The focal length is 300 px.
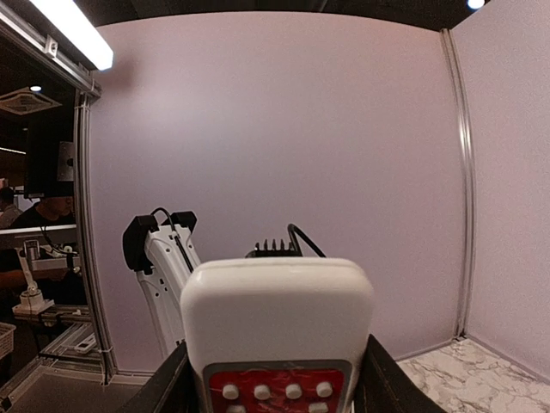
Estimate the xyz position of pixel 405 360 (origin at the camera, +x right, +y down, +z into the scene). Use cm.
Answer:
(35.7, 40.5, 64.5)

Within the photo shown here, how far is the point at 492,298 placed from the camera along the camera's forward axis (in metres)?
0.641

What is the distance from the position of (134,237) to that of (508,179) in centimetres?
85.8

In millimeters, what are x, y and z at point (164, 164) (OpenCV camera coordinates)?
(-238, -91, 647)

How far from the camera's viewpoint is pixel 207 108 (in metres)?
0.656

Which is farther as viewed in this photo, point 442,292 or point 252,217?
point 442,292

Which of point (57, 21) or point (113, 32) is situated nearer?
point (57, 21)

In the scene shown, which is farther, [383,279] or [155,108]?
[383,279]

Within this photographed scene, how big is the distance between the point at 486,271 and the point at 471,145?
37.2 centimetres

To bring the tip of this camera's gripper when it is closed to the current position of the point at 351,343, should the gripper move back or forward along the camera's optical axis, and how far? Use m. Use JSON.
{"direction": "back", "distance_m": 0.020}

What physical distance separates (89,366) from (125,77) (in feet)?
2.529

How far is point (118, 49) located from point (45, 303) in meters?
1.061

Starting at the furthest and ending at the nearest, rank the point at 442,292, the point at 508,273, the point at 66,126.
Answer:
the point at 442,292, the point at 66,126, the point at 508,273

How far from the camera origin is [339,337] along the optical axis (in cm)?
7.4

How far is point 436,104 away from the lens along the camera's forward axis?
73.8 cm

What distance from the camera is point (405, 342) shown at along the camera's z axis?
73.2 cm

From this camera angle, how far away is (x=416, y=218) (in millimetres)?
733

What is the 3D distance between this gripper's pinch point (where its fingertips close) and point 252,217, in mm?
583

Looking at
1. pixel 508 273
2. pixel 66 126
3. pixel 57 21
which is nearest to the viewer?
pixel 57 21

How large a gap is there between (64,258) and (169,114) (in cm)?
49.2

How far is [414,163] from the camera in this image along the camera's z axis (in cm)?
72.9

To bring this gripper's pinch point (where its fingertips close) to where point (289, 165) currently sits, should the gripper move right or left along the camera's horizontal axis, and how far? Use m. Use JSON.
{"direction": "right", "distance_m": 0.046}

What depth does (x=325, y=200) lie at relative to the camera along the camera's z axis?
0.696 metres

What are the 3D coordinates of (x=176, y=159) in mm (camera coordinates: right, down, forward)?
(-210, -102, 650)

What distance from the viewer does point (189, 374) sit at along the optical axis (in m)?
0.077

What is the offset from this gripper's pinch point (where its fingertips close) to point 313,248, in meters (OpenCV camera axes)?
(0.103, 0.051, 0.595)

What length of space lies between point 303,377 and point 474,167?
907 mm
